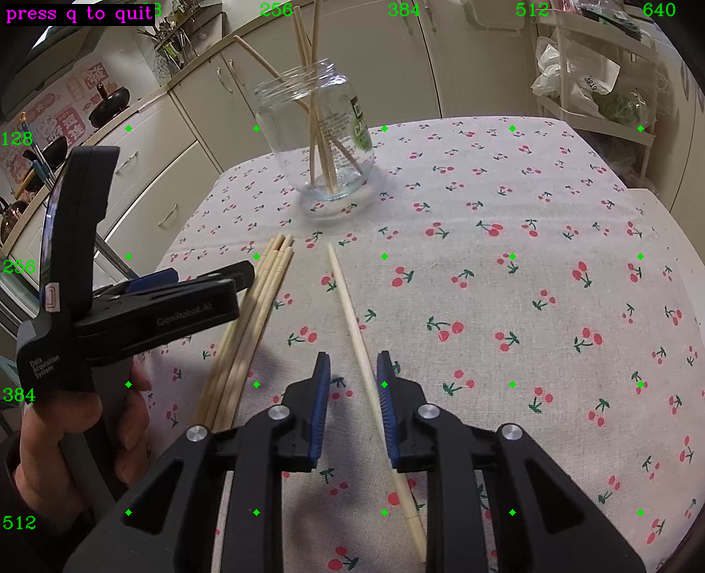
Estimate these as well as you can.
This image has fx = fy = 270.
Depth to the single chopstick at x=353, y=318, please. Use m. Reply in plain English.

Estimated at 0.151 m.

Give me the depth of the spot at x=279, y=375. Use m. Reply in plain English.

The depth is 0.144 m.

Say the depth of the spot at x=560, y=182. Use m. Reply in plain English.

About 0.160 m.

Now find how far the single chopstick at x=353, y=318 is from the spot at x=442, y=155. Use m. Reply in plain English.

Straight line: 0.183 m.

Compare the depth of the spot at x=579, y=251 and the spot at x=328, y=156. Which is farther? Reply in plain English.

The spot at x=328, y=156 is farther.

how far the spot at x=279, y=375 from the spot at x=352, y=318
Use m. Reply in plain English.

Best guess: 0.052 m.

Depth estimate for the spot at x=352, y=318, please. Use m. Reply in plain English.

That's 0.151 m.

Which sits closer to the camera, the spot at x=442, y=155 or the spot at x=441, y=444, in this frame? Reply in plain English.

The spot at x=441, y=444 is nearer.

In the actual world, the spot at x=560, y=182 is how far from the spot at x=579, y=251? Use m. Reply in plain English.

Close to 0.079 m.

